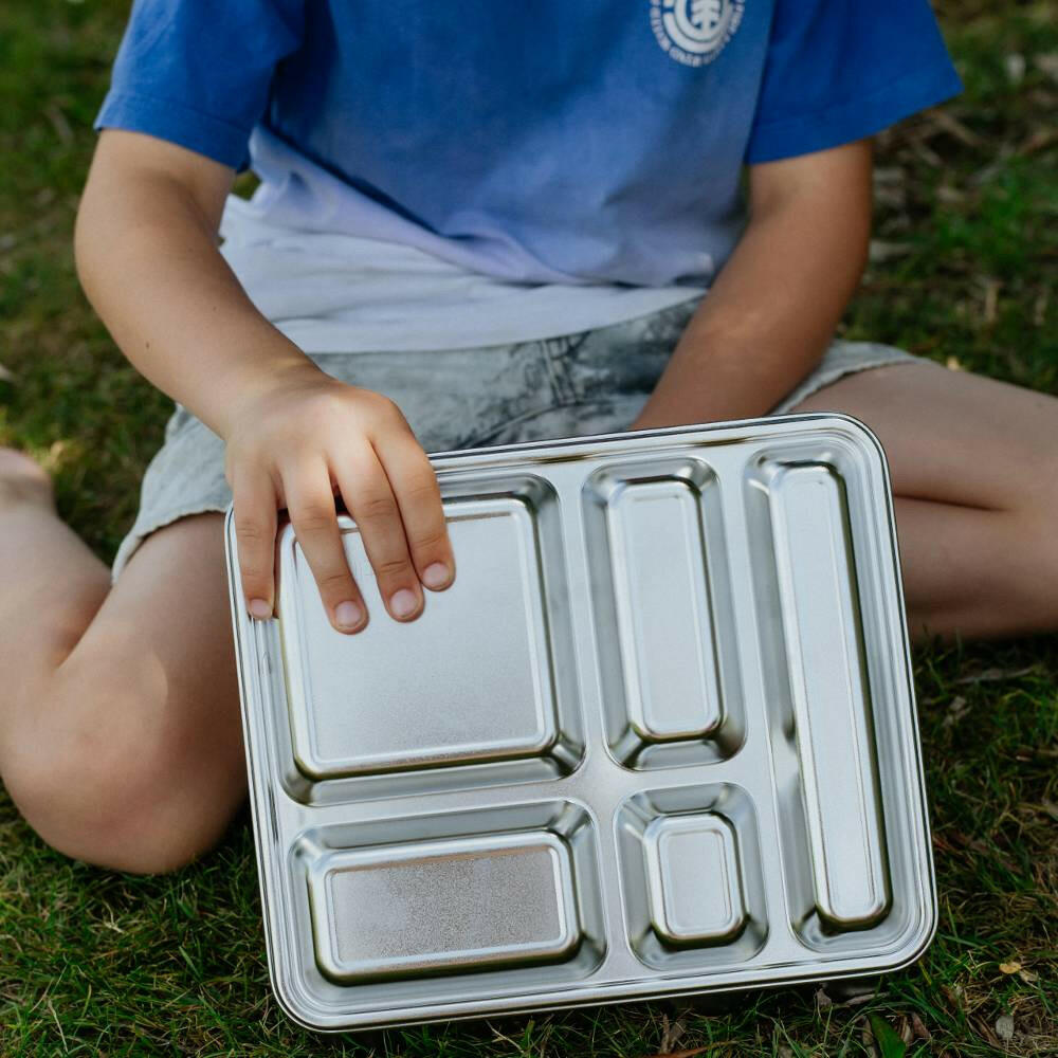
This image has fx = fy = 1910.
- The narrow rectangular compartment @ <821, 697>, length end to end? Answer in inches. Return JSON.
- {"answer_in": 6.3}
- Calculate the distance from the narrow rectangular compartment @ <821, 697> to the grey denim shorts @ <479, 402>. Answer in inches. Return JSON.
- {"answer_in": 8.7}
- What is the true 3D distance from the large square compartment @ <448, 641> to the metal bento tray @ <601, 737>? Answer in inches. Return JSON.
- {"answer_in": 2.4}
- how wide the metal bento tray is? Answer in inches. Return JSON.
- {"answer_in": 9.3}
